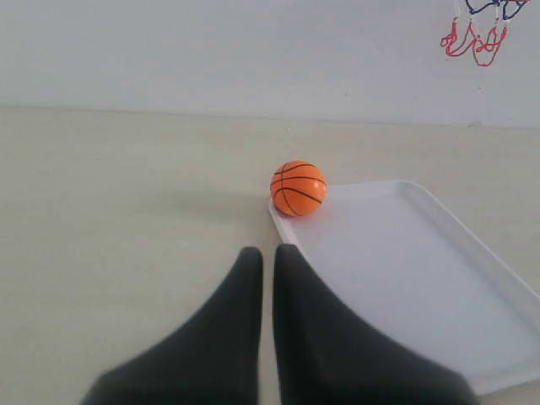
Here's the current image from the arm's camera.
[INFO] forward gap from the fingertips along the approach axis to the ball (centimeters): 29.1
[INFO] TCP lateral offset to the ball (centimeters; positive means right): 2.9
